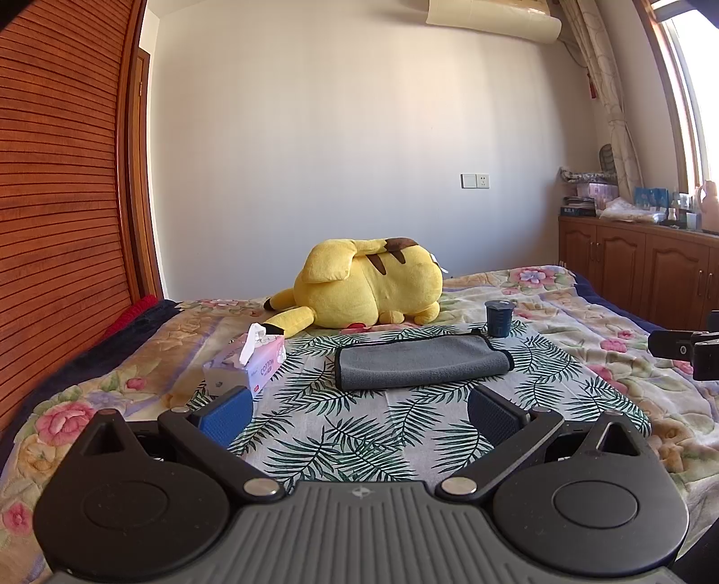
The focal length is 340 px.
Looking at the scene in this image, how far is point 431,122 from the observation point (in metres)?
1.608

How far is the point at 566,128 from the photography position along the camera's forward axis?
5.247 ft

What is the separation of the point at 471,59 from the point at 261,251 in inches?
66.74

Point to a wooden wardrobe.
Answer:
[59,201]

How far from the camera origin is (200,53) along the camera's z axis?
137.8 centimetres

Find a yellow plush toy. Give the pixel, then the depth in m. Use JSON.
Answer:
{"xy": [364, 287], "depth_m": 0.811}

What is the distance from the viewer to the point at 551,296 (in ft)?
3.070

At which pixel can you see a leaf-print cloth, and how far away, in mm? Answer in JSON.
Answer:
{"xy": [342, 431], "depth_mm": 402}

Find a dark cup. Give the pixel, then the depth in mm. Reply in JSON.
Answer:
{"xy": [499, 318], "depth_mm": 639}

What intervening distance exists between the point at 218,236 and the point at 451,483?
1930 mm

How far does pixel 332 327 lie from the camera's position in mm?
803

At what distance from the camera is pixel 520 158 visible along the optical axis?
1.670 meters

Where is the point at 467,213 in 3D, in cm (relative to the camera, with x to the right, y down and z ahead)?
(58.7, -55.0, 176.4)

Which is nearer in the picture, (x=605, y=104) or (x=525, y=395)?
(x=525, y=395)

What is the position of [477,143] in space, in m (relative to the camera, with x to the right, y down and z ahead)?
(0.647, -0.950, 1.646)

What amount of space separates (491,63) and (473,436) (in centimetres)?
208.4

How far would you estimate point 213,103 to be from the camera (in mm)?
1497

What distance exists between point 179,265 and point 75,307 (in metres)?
1.303

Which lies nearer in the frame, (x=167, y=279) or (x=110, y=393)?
(x=110, y=393)

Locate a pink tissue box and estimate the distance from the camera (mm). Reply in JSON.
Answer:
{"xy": [252, 364], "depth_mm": 485}

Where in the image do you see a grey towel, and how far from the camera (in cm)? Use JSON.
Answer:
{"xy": [420, 362], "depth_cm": 55.4}

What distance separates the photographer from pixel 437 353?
0.583 m

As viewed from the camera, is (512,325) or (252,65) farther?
(252,65)
